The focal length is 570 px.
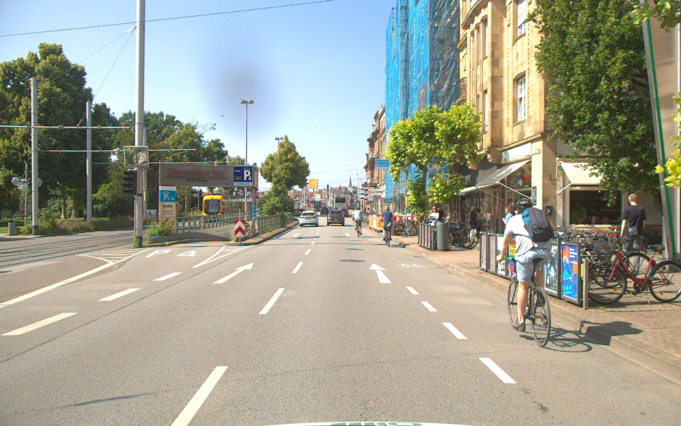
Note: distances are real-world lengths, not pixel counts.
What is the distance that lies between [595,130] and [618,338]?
13693 mm

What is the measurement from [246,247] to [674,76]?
57.7 feet

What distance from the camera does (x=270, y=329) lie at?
301 inches

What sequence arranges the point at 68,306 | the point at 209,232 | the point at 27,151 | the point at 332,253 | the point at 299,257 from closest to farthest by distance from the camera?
the point at 68,306 → the point at 299,257 → the point at 332,253 → the point at 209,232 → the point at 27,151

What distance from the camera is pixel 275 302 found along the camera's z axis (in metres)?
9.96

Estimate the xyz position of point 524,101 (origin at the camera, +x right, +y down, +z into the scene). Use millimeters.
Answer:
(8150, -4713, 26164)

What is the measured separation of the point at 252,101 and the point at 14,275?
1862 inches

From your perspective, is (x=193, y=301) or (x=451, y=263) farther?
(x=451, y=263)

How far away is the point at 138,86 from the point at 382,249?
13.3 m

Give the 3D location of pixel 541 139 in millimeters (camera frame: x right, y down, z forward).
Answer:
(7804, -2660, 22873)

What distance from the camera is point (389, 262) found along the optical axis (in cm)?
1780

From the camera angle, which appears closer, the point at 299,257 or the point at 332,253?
the point at 299,257

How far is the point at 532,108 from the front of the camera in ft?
79.2

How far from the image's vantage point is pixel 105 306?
1003 centimetres

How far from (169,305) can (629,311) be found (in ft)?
24.3

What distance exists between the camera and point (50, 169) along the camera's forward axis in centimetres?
4776

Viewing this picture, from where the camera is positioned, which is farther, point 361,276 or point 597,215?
point 597,215

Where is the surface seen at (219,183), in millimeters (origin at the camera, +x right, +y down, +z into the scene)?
(-7231, -1438, 32795)

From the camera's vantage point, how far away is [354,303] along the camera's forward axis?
9.81 meters

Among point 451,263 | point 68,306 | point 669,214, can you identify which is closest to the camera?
point 68,306

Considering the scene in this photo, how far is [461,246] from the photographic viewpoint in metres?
23.4

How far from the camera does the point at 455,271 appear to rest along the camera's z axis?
15.6 meters

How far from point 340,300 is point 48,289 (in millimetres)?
6920
